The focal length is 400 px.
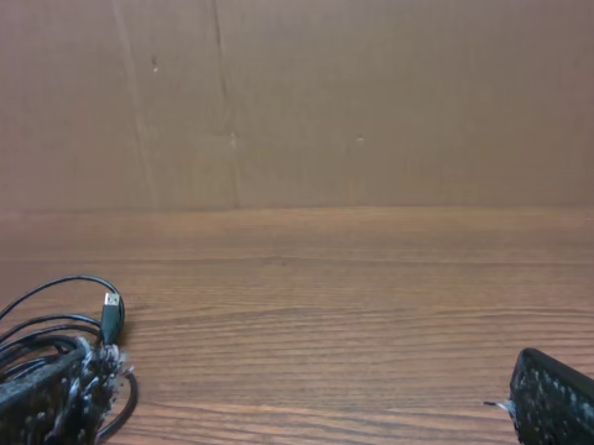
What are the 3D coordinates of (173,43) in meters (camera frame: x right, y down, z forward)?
(-0.172, -0.251, 0.569)

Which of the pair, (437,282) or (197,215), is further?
(197,215)

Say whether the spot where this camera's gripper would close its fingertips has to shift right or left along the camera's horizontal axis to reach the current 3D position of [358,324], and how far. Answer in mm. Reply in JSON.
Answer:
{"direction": "right", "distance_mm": 54}

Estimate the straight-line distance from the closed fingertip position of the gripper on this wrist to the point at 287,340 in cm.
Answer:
28.5

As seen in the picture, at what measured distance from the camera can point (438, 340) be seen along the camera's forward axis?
353 millimetres

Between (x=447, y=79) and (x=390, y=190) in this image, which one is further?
(x=390, y=190)

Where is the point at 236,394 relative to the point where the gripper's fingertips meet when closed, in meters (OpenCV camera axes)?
(-0.052, 0.102, 0.224)

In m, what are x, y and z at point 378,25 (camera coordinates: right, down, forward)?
(0.108, -0.262, 0.524)

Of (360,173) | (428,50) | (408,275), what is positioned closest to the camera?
(408,275)

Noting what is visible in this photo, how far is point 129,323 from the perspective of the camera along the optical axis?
0.411m

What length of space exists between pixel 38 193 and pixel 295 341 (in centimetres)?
56.6

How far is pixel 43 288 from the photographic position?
48.1 cm

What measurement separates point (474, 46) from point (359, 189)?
253 millimetres

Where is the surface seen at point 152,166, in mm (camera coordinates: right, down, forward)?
(-228, -89, 649)

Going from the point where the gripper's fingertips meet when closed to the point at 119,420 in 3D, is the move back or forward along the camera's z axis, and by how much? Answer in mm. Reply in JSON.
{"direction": "forward", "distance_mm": 210}

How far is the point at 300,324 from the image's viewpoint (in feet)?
1.272

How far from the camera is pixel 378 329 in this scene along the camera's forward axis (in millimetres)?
373

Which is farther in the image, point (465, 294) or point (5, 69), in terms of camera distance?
point (5, 69)

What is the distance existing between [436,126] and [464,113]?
0.043 metres

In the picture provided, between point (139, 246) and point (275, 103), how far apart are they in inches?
10.93

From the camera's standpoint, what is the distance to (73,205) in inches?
27.48

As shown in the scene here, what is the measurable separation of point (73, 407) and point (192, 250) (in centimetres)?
47.1

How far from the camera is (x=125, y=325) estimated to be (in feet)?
1.336

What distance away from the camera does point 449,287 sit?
0.423 m

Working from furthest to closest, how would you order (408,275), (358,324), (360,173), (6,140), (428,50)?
(6,140) → (360,173) → (428,50) → (408,275) → (358,324)

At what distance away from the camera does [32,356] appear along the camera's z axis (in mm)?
370

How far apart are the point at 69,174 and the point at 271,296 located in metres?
0.448
